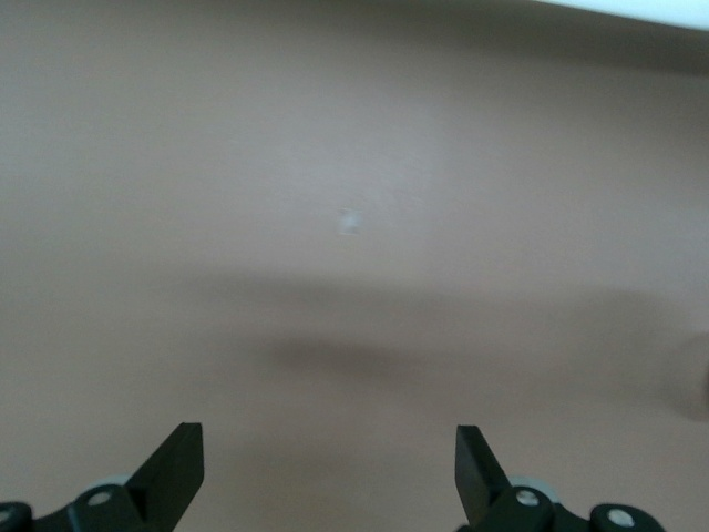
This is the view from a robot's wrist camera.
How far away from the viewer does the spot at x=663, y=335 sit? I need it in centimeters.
Maybe 53.7cm.
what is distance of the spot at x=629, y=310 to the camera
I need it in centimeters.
That's 53.1cm.
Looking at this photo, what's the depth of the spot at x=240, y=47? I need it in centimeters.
The spot at x=240, y=47 sits about 48.1cm away.
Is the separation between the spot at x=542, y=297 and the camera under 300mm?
no
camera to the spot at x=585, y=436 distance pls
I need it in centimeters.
Approximately 55.2cm.
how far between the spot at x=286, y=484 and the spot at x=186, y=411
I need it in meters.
Roughly 0.159m.
